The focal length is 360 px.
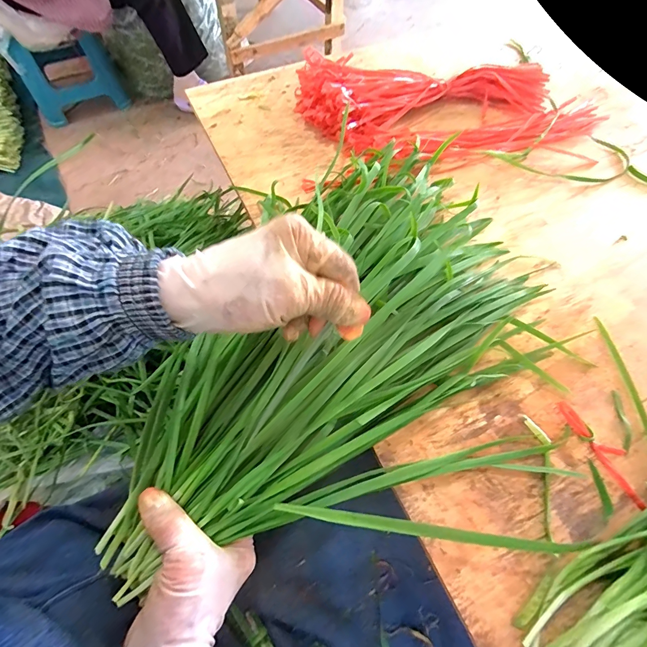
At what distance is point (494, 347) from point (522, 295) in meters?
0.07

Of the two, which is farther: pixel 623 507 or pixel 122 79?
pixel 122 79

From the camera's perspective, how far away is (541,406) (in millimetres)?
306

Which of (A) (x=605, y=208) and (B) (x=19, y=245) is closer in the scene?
(B) (x=19, y=245)

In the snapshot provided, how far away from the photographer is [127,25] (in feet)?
3.83

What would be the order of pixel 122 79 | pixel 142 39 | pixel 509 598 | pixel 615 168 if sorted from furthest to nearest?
pixel 122 79, pixel 142 39, pixel 615 168, pixel 509 598

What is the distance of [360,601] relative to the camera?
33.4 centimetres

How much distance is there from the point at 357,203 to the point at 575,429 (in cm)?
28.0

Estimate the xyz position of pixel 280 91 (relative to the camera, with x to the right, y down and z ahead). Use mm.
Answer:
(-62, -339, 518)

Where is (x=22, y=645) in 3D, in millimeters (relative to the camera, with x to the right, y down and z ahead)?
(-152, 163, 180)

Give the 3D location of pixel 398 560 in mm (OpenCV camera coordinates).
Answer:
(71, 226, 338)

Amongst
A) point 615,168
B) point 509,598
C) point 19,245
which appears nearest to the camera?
point 19,245

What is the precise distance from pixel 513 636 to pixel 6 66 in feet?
6.43

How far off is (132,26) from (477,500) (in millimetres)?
1616

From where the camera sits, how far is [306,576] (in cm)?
30.7

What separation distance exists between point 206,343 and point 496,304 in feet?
0.87

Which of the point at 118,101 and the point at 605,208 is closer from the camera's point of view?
the point at 605,208

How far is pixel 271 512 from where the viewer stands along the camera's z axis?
24.3 cm

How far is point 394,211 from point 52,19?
50.87 inches

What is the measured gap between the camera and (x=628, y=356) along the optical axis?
0.33 m

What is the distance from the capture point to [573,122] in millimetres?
482

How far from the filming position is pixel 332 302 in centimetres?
20.4

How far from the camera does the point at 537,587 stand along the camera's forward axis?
9.63 inches
